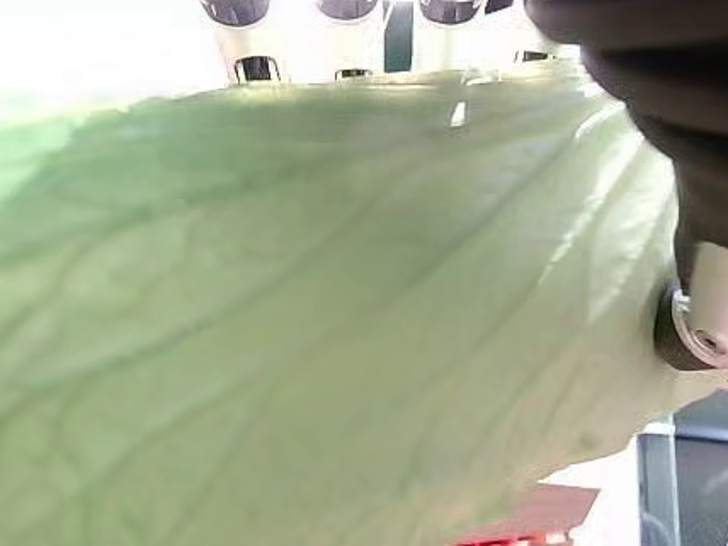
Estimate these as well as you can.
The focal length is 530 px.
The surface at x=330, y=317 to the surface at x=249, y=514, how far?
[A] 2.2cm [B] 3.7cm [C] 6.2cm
[B] 3.7cm
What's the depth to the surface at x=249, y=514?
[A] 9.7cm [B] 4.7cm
[A] 9.7cm
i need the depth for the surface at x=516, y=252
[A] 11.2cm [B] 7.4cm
[A] 11.2cm
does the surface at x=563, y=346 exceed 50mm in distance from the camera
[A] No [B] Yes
[B] Yes
